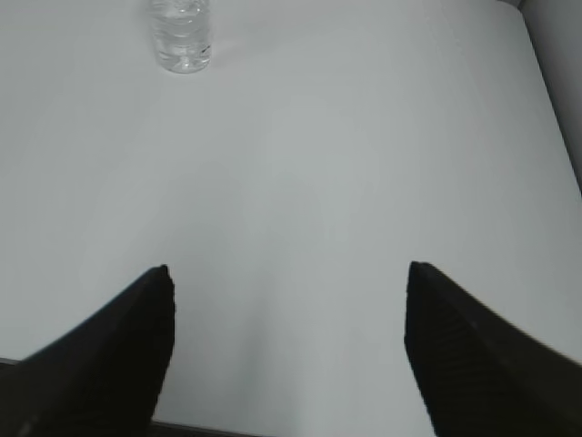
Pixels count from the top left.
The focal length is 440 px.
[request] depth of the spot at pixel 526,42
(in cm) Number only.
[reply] 59.9
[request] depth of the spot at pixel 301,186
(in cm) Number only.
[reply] 42.4
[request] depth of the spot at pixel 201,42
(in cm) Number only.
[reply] 47.3
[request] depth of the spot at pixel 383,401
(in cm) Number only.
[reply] 32.3
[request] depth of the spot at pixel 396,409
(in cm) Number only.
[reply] 32.1
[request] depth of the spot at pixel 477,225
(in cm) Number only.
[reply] 42.1
